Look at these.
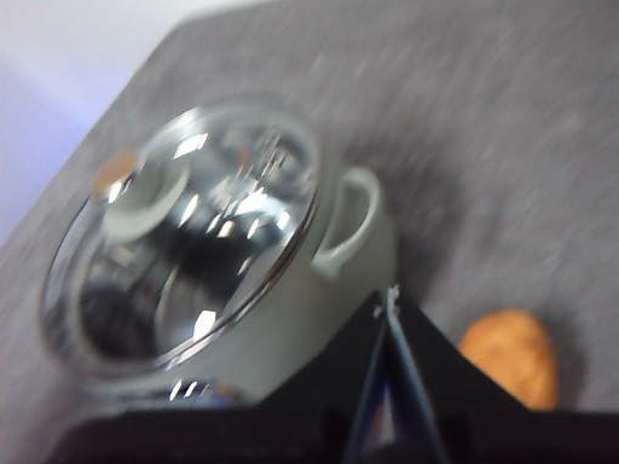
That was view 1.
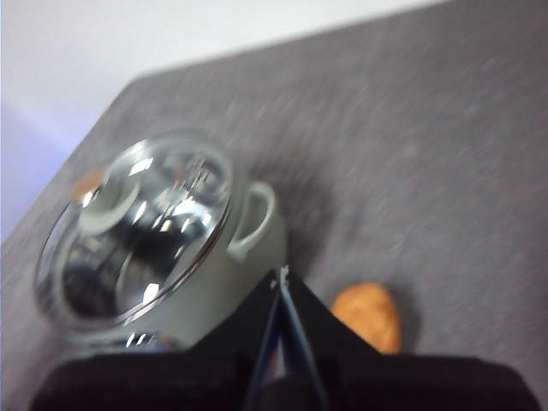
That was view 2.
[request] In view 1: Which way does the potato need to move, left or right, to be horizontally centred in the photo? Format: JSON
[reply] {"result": "left"}
